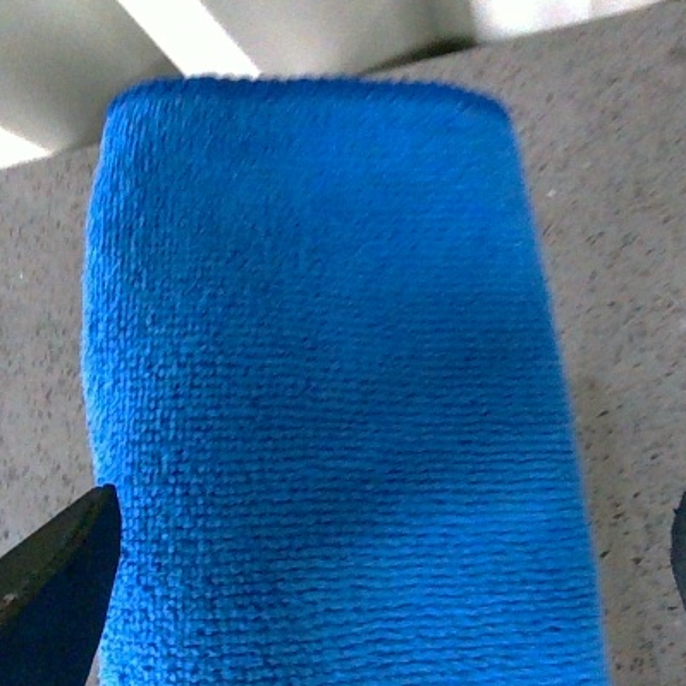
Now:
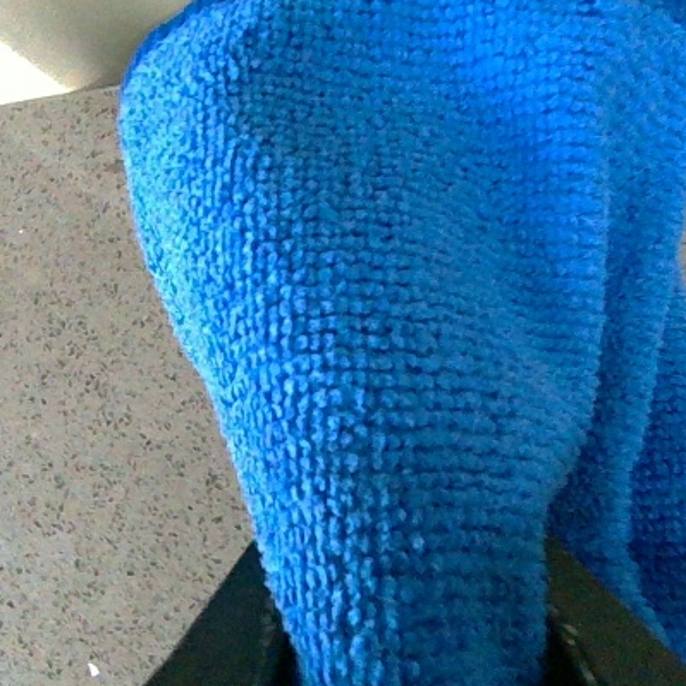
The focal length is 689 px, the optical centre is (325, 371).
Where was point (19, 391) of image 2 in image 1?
[29, 407]
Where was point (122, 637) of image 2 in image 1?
hidden
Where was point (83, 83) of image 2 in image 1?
[63, 146]
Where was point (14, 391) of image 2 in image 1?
[25, 408]
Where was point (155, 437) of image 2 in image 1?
hidden
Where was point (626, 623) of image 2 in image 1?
on the gripper
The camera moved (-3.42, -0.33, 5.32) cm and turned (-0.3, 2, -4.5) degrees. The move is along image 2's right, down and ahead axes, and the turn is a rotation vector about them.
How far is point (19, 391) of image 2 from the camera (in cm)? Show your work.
Match in image 1: (29, 407)
Lens distortion: small
Without the rotation = (29, 407) rotated by (0.3, -2, 4.5) degrees = (-2, 379)
Disparity in x = -2 - 19 = -21 px
Pixels from centre = -2 - 325 = -327 px
Depth = (focal length × move right - pixels from centre × move ahead) / disparity = (689 × (-3.42) - (-327) × 5.32) / (-21) = (-2356.38 - (-1739.64)) / (-21) = -616.74 / (-21) = 29.4 cm
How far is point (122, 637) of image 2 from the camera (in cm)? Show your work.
Match in image 1: hidden, so can't triangulate
Estimated depth ≈ 25.5 cm
